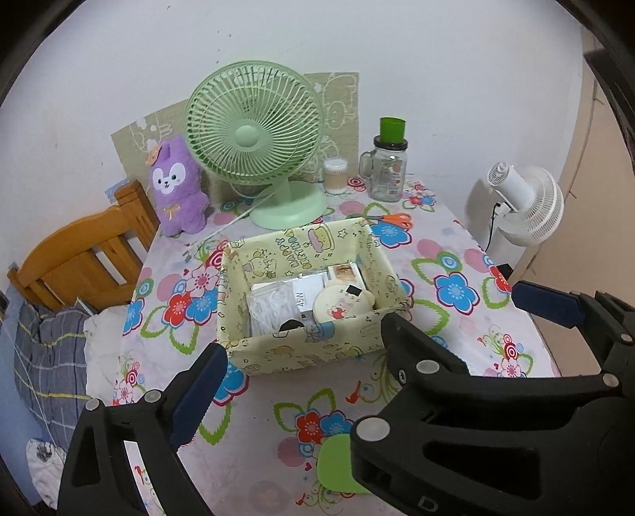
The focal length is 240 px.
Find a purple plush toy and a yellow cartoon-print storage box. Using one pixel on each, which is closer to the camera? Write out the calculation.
Purple plush toy: pixel (175, 176), depth ~ 41.6 cm
Yellow cartoon-print storage box: pixel (303, 249), depth ~ 34.0 cm
Depths: 34.0 < 41.6
Closer: yellow cartoon-print storage box
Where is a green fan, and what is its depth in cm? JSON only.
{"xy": [254, 119], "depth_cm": 27.0}
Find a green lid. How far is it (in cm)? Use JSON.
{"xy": [391, 128], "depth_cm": 39.3}
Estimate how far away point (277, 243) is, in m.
0.322
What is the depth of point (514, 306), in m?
0.320
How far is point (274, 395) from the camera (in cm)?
27.3
